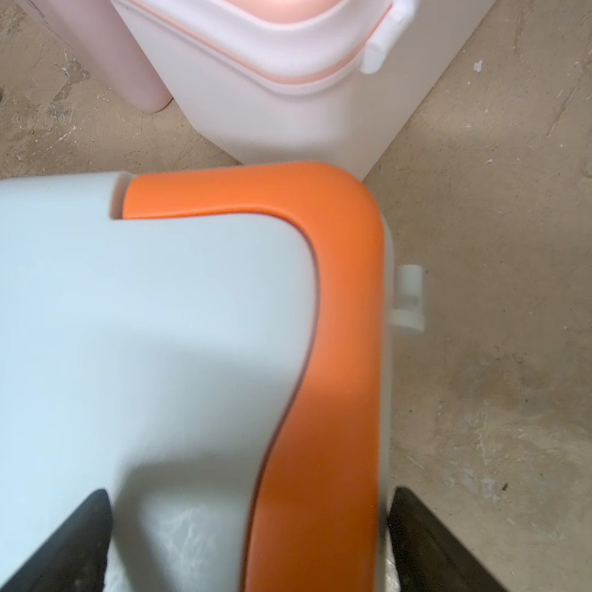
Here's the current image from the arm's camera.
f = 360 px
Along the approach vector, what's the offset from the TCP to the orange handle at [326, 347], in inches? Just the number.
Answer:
0.5
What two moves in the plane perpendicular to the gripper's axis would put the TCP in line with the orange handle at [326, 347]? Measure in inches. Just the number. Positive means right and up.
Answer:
[0.7, 1.6]
